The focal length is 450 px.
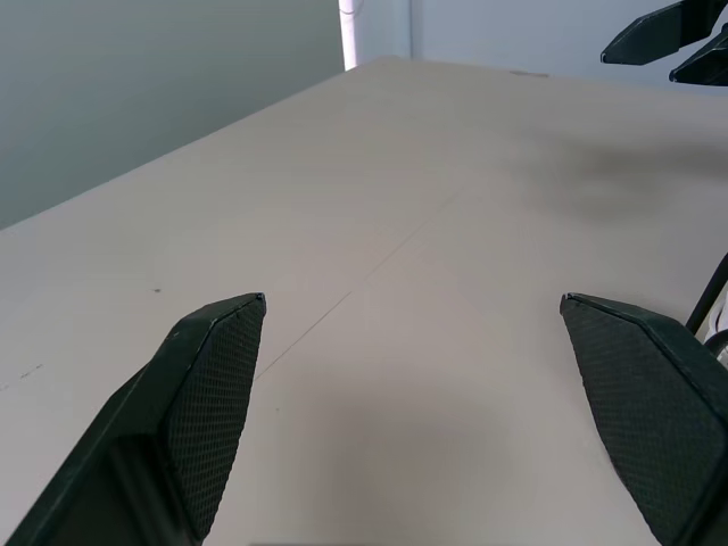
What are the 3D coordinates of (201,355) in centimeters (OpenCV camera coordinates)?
(-2.5, 1.3, 7.0)

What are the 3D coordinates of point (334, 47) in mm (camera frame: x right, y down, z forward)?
(-60, -472, 923)

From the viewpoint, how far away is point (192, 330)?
0.07m

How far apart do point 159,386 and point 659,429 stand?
76 mm

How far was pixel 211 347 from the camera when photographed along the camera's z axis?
73 millimetres

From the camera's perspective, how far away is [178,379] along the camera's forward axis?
0.06 m

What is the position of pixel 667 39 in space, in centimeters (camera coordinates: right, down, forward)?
(20.1, -15.7, 29.3)

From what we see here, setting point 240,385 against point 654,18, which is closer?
point 240,385

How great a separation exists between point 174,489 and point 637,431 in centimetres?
7.4

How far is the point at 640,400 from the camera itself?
7.4cm

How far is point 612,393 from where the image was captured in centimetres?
8.2

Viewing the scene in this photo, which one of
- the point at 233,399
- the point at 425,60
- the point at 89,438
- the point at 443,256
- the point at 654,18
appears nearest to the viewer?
the point at 89,438

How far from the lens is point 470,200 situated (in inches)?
18.07

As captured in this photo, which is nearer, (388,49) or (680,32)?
(680,32)

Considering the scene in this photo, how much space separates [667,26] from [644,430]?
32.5 centimetres

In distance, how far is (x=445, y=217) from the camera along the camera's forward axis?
1.448 feet

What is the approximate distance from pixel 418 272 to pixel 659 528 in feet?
1.04

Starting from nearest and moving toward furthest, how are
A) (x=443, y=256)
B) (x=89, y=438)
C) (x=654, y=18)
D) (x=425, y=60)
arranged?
(x=89, y=438) < (x=654, y=18) < (x=443, y=256) < (x=425, y=60)

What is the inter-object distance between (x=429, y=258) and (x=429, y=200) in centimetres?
9.6

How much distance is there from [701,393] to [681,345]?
0.033ft

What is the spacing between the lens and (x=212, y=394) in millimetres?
73

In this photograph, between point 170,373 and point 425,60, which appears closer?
point 170,373

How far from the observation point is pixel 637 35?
0.29 m
